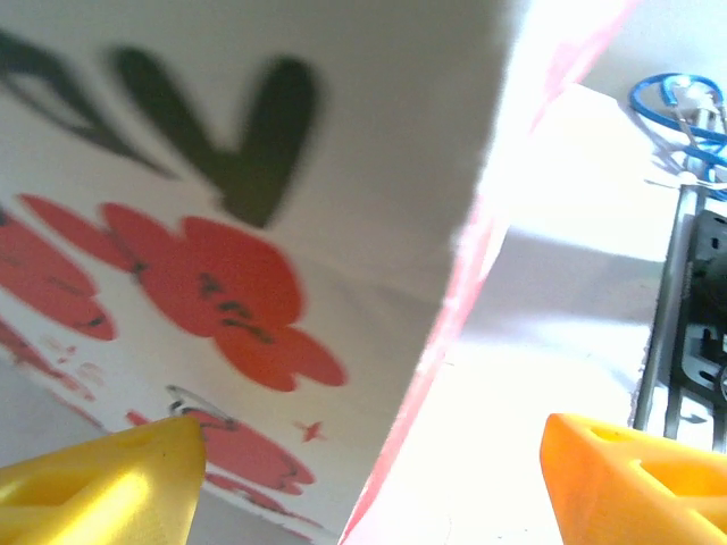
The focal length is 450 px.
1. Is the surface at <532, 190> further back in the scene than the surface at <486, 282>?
yes
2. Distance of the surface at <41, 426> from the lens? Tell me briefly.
Somewhere near 24.0 centimetres.
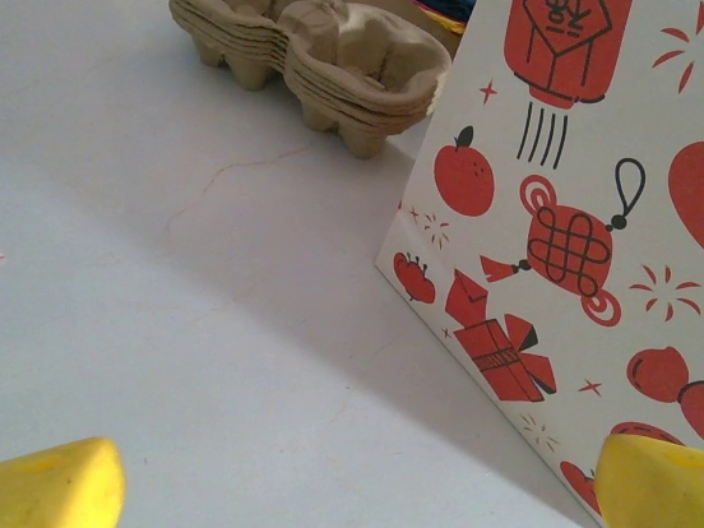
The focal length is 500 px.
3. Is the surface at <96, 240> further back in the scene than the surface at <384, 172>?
no
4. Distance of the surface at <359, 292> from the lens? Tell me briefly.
Somewhere near 31.3 centimetres.
